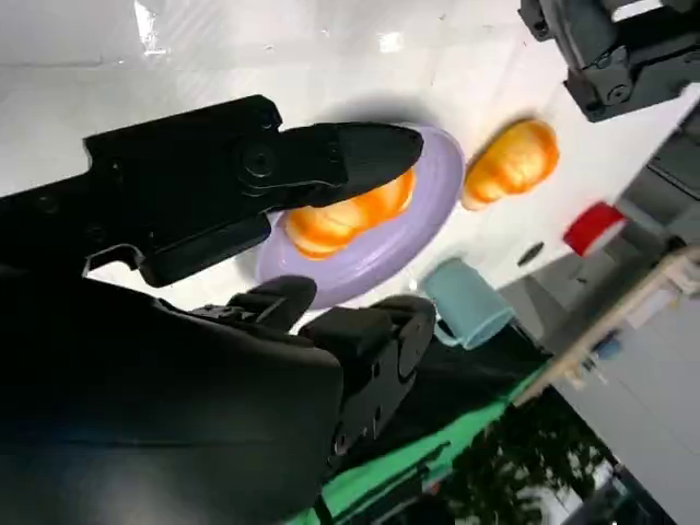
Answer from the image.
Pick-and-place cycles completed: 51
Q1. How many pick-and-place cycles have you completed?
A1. I have completed 51 pick-and-place cycles.

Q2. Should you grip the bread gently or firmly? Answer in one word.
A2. Gently

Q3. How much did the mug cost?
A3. Can't tell from the photo.

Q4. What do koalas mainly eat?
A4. Eucalyptus leaves

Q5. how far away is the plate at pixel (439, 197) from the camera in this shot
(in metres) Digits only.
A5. 0.39

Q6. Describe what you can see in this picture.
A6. Black robot grippers are over a white table with a purple plate holding a bread-like item, another such item beside it, a light blue mug and a red object.

